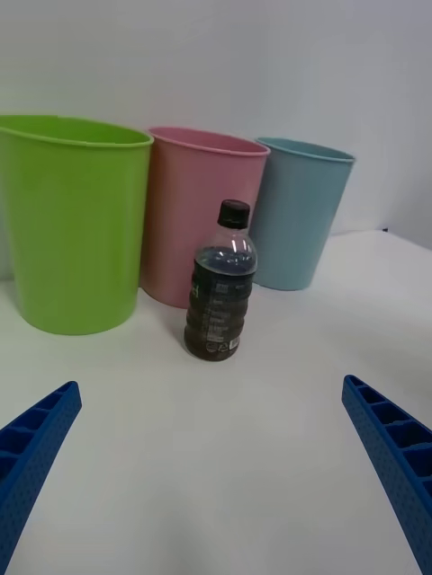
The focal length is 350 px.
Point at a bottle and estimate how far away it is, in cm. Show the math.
Position in the image: (220, 293)
Edge pixels: (206, 359), (238, 200)
Size in the image = √((238 − 206)² + (359 − 200)²) = 162 px
Actual size ≈ 18.5 cm
Distance = focal length × actual size / size in the image = 350 × 18.5 / 162 = 40.0 cm
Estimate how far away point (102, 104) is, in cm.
46.3
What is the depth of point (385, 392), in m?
0.41
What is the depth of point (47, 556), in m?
0.22
